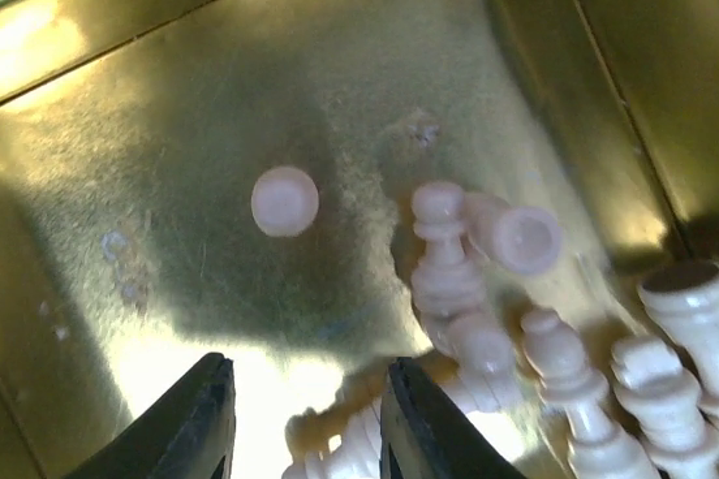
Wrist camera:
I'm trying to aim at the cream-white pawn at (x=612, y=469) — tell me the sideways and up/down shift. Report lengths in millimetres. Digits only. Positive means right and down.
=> (+66, +30)
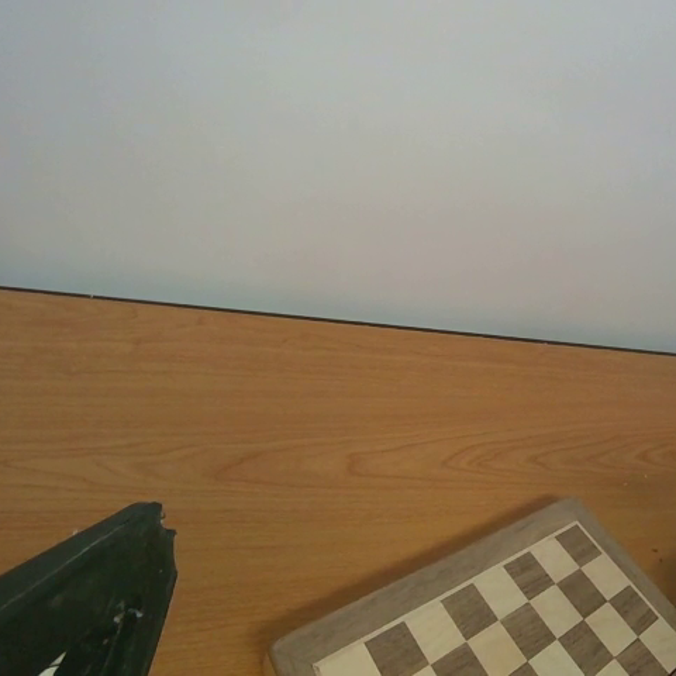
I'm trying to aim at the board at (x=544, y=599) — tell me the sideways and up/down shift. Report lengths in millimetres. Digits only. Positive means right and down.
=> (+84, +261)
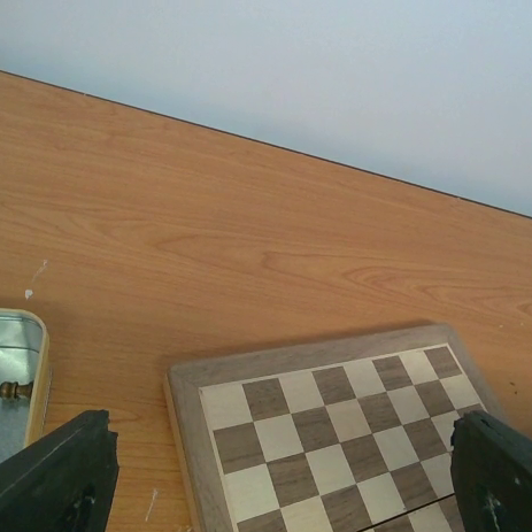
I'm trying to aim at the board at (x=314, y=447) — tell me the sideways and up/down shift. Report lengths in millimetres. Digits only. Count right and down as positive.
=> (+22, +178)
